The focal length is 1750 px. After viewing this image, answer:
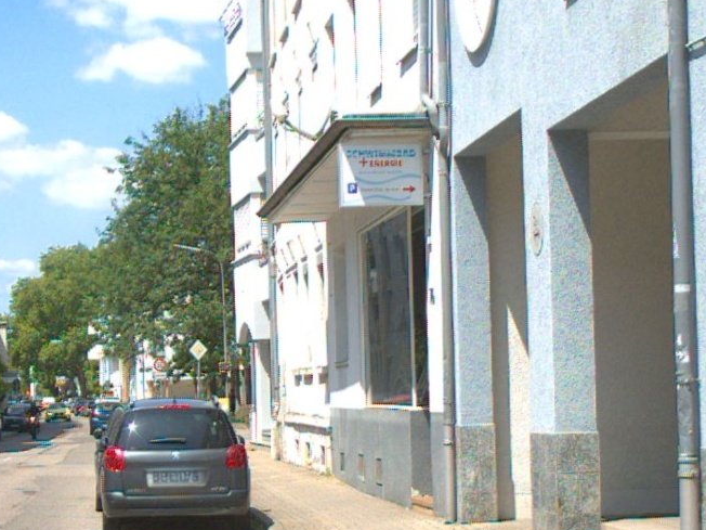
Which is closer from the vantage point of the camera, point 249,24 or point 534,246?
point 534,246

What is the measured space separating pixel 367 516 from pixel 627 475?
320 cm

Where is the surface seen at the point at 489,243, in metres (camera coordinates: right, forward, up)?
(1.42, 18.47, 0.21)

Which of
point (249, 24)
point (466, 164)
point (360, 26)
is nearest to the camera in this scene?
point (466, 164)

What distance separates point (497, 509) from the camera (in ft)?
59.8

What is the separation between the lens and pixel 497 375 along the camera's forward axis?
1851 cm

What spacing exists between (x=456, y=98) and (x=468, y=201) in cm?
102

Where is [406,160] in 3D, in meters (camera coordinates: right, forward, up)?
(0.58, 19.17, 1.07)

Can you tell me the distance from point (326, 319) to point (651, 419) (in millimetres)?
11067

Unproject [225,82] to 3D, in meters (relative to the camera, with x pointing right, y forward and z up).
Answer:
(-3.17, 43.72, 4.30)

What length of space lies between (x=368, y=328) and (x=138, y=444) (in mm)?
6290

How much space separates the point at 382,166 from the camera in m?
19.1

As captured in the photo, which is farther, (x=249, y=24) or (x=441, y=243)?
(x=249, y=24)

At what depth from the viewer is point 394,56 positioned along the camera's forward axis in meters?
21.2

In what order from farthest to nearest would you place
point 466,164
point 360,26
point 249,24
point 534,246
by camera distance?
1. point 249,24
2. point 360,26
3. point 466,164
4. point 534,246

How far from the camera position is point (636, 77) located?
12.1 meters

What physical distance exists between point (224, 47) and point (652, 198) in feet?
85.1

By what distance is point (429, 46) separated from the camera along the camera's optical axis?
1910cm

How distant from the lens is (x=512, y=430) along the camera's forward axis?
1848 centimetres

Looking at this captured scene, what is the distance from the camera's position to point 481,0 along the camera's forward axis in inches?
707

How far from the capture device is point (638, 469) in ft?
61.6

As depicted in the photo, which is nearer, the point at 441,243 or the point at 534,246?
the point at 534,246

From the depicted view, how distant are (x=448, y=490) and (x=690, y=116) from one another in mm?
7998
